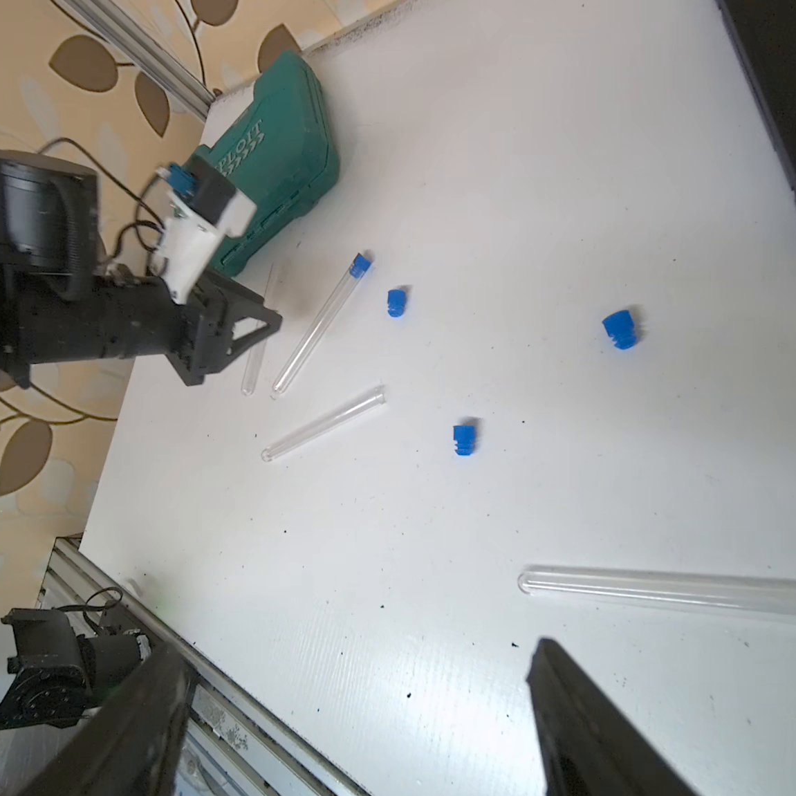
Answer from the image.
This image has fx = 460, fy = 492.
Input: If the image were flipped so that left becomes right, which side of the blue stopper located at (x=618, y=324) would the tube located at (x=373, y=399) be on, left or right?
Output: Right.
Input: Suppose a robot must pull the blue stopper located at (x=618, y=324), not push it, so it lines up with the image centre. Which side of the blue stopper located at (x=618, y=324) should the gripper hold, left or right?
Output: Left.
